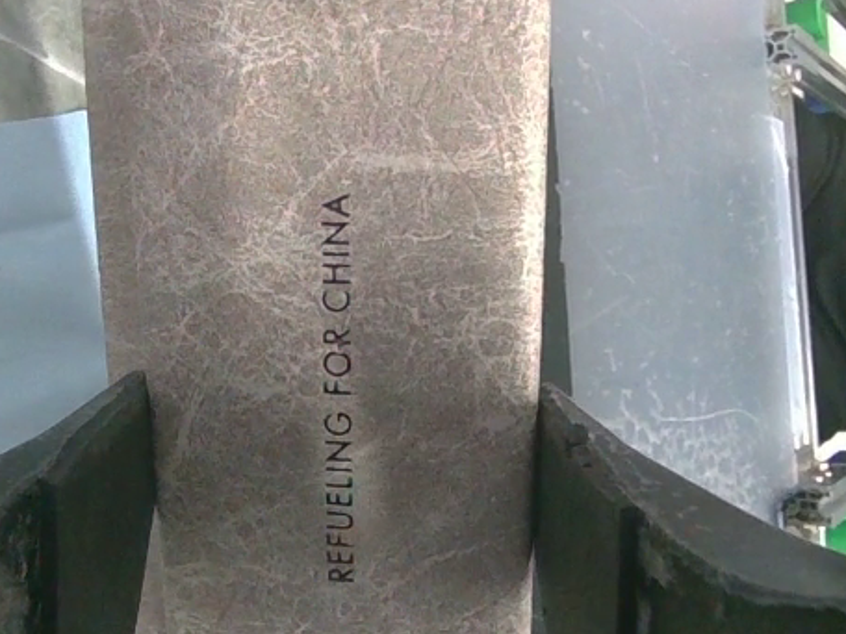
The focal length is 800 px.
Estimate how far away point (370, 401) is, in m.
0.124
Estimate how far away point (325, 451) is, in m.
0.127
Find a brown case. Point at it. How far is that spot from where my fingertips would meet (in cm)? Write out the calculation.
Where the fingertips would meet: at (352, 384), depth: about 14.9 cm
Brown case: at (325, 175), depth: about 11.8 cm
Ahead = object depth - fingertip depth = 11.8 - 14.9 = -3.1 cm
Right of the fingertips: about -0.3 cm
Down from the fingertips: about -3.4 cm
Straight-line distance = sqrt(ahead^2 + right^2 + down^2) = sqrt((-3.1)^2 + (-0.3)^2 + (-3.4)^2) = 4.6 cm
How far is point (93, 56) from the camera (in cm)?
12.0
